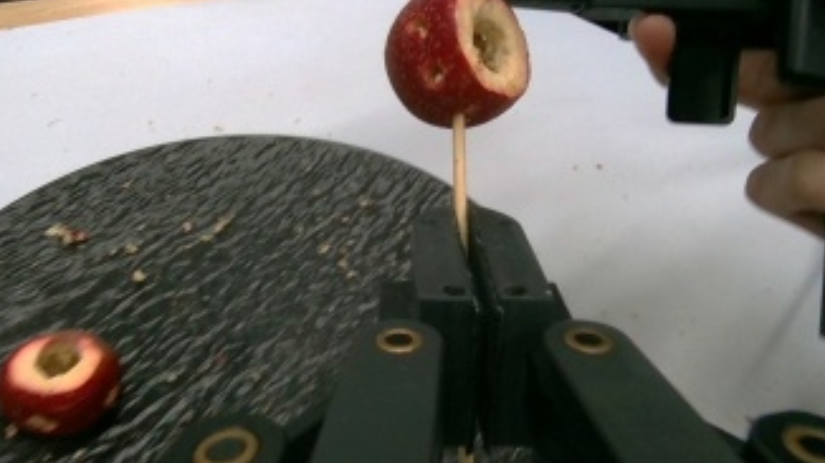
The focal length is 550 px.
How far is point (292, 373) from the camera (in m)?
0.178
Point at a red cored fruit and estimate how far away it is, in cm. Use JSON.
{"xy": [59, 378], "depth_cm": 14.5}
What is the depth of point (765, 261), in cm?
26.3
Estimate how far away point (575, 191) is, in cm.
28.8
